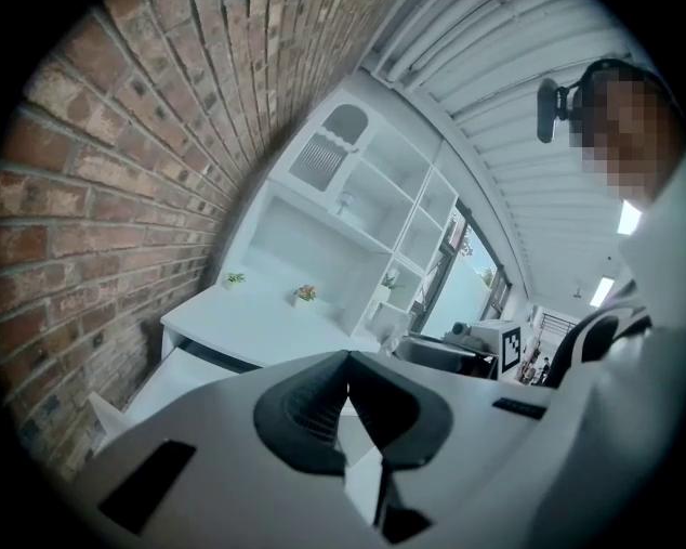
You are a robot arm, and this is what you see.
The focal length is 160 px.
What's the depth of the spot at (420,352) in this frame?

158 millimeters

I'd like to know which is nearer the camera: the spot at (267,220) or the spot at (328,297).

The spot at (267,220)

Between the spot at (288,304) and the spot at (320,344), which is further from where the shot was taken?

The spot at (288,304)

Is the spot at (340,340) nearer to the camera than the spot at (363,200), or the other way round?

The spot at (340,340)

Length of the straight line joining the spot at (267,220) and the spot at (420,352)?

961 millimeters

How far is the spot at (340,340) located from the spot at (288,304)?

343 millimeters

